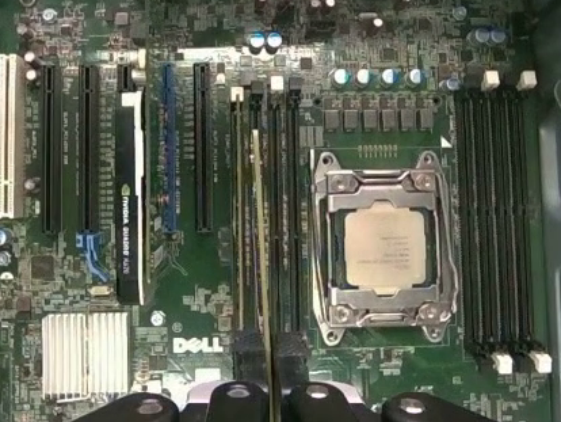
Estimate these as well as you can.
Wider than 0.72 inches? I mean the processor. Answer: Yes.
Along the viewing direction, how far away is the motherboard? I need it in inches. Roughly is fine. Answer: Around 12 inches.
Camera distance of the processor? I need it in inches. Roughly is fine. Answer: Around 11 inches.
